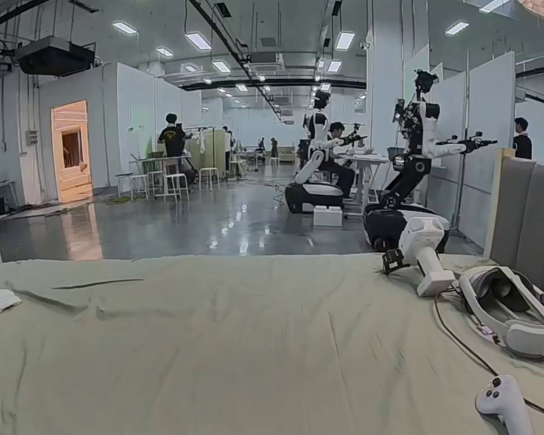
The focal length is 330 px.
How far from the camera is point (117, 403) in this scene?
36.6 cm

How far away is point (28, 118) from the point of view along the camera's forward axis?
5.931 meters

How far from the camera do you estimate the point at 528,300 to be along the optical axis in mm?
491

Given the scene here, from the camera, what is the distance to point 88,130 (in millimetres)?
6435

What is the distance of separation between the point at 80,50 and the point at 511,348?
25.996ft

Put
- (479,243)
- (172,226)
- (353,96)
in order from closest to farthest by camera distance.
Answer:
(479,243) → (172,226) → (353,96)

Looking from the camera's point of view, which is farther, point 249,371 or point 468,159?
point 468,159

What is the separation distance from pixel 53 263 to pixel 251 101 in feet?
21.046

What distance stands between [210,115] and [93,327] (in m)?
6.826

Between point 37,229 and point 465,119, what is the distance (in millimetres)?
5595

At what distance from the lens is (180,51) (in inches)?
268.32

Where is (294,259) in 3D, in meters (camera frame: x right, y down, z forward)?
(0.067, 0.122, 0.963)

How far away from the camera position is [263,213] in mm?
4067

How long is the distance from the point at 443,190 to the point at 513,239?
3062 millimetres

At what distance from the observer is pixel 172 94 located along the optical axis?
690.4 centimetres

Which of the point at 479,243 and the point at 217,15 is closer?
the point at 479,243

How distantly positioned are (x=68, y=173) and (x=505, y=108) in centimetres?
781.3

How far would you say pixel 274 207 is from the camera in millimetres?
4436

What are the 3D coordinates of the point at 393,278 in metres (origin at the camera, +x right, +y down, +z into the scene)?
(0.318, 0.151, 0.815)

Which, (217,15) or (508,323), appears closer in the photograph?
(508,323)

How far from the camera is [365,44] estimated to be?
18.348ft

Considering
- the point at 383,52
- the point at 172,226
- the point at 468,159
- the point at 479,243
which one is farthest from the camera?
the point at 383,52

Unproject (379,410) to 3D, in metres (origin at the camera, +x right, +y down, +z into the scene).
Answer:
(0.142, 0.244, 0.359)
